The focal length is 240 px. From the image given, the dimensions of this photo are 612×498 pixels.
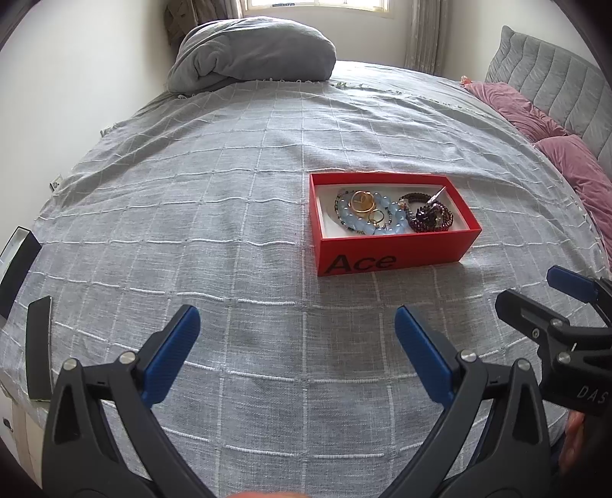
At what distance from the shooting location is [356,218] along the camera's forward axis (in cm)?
22.1

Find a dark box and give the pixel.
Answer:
[18, 264]

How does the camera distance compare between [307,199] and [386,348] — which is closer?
[386,348]

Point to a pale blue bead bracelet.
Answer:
(376,225)

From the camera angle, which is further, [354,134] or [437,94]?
[437,94]

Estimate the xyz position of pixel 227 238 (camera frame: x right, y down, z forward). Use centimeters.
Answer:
(-7.9, -0.4, 26.3)

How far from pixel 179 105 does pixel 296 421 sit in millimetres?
834

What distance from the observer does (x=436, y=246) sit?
20.4cm

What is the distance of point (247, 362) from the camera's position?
17.9 cm

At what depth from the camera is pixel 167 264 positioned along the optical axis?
243 mm

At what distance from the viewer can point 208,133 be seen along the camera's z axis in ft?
1.414

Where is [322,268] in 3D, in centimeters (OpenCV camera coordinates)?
(2.5, 2.5, 22.0)

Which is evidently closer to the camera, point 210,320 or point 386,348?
point 386,348

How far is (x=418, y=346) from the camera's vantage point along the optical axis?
79 millimetres

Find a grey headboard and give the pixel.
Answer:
(554,84)

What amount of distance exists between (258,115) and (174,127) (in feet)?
0.675

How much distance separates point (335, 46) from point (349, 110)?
1.866 meters

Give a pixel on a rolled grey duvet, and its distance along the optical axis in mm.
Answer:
(252, 57), 564 mm

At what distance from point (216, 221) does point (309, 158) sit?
0.571 feet

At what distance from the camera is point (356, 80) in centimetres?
72.0

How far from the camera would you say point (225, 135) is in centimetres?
41.9

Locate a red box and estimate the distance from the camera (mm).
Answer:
[393, 254], 208 mm
